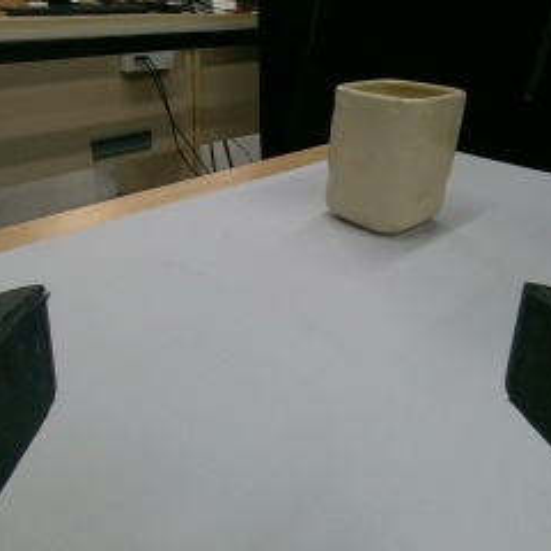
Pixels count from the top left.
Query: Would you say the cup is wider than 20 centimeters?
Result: nope
